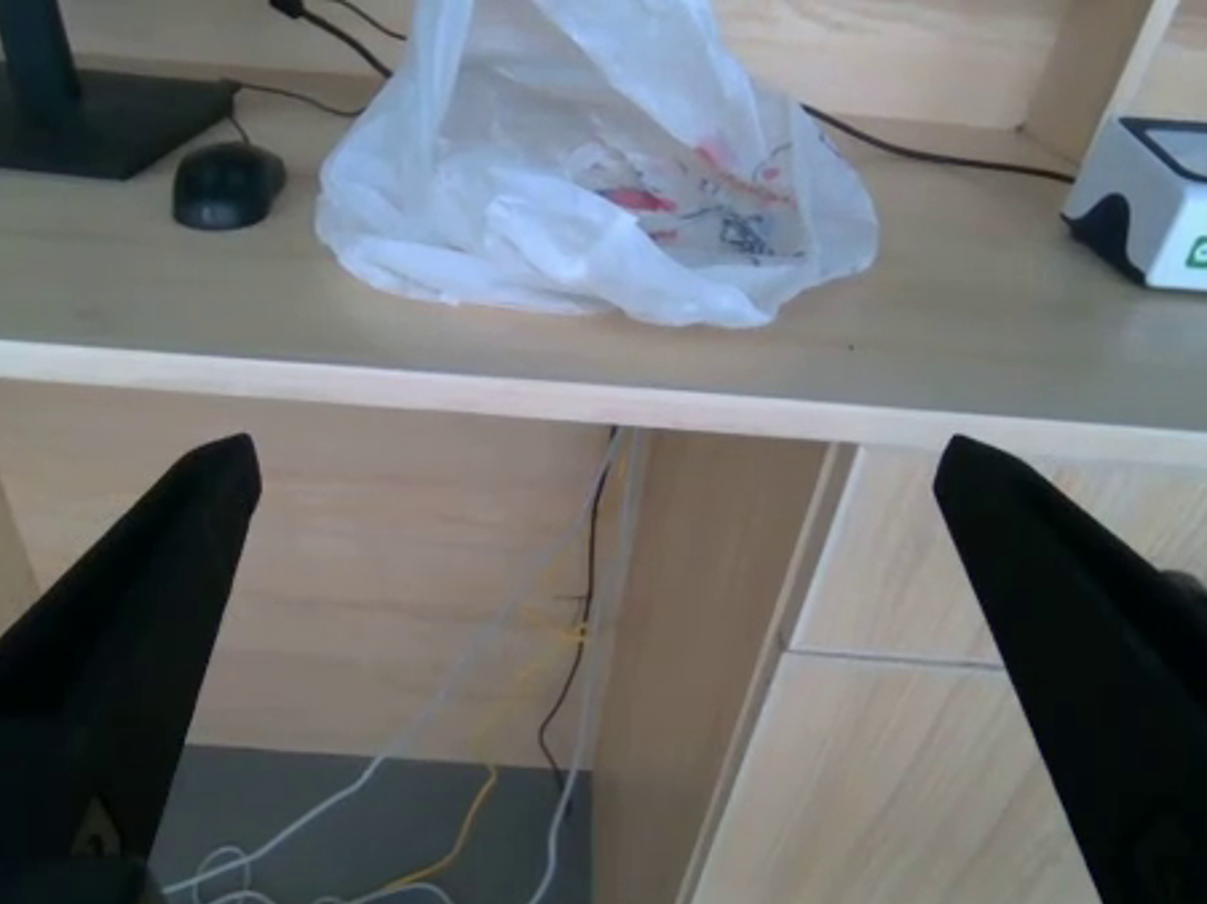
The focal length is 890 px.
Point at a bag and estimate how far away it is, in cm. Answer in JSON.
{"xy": [515, 212], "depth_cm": 35.3}
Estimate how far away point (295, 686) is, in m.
1.233
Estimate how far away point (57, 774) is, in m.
0.074
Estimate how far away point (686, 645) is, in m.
0.680
